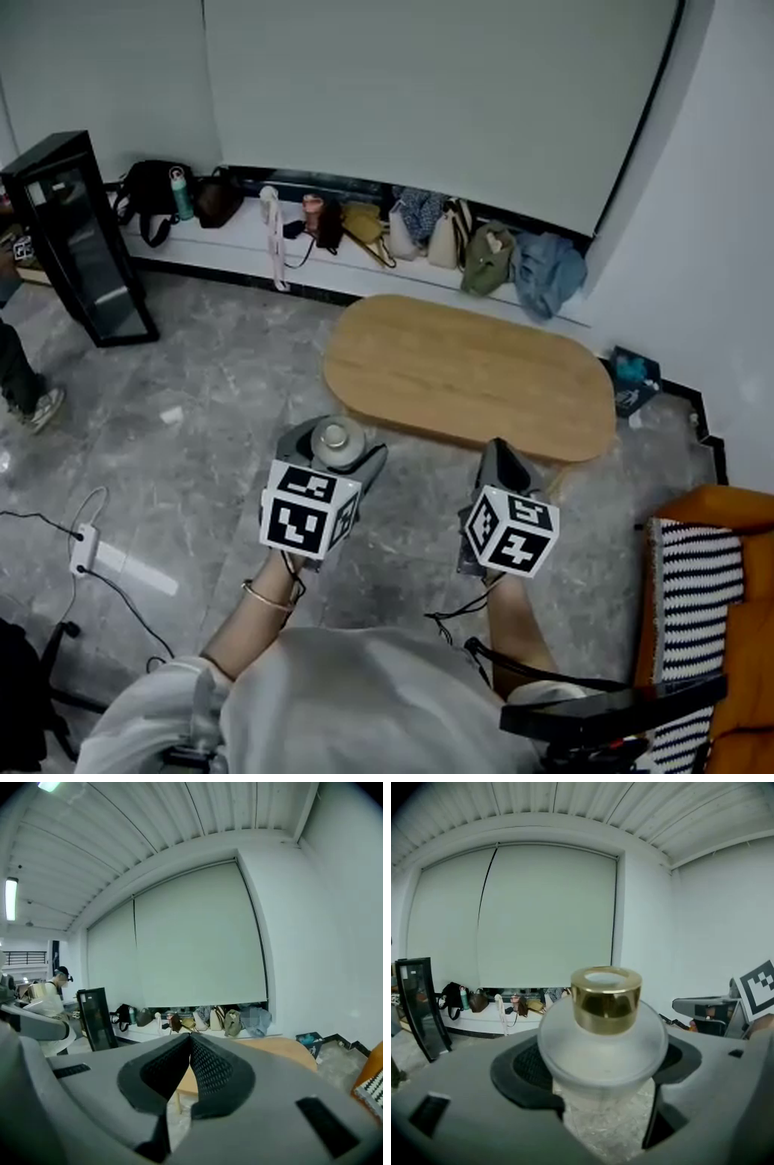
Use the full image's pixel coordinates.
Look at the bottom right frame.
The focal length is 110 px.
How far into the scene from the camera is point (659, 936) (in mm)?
1409

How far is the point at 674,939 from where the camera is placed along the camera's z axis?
1484 mm

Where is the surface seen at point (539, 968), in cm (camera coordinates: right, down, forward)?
(-52.2, -5.8, 135.5)

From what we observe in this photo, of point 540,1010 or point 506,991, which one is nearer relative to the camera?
point 540,1010

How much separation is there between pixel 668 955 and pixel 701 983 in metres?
0.668

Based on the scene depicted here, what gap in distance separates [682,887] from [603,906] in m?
1.521

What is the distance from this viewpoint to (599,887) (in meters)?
1.311

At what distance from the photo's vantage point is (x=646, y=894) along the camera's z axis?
1.260 meters

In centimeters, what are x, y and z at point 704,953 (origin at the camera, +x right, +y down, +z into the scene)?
(171.3, -29.6, 105.2)

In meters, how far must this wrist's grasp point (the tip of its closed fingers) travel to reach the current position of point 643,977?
1.568

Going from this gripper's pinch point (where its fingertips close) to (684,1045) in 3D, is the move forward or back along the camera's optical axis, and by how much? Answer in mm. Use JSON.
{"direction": "back", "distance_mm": 55}

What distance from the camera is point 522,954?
1.280 m

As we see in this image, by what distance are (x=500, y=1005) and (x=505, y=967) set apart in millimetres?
455

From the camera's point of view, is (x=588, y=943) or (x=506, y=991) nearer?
(x=588, y=943)

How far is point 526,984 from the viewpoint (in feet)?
4.447

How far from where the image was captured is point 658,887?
4.214ft

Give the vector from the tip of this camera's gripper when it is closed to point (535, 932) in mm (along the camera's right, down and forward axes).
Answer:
(-582, -525, 1160)

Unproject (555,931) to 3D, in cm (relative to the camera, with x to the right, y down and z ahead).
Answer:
(-32.6, -50.4, 131.5)

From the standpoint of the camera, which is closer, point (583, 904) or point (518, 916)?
point (518, 916)

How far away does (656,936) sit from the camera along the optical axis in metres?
1.396

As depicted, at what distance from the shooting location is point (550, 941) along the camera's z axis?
1.326 m

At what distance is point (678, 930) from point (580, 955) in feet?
5.580

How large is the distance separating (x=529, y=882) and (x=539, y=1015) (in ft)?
5.259

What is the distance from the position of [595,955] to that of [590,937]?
0.758 ft

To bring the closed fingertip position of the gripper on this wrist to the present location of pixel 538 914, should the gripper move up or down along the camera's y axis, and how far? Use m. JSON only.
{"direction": "up", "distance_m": 0.737}
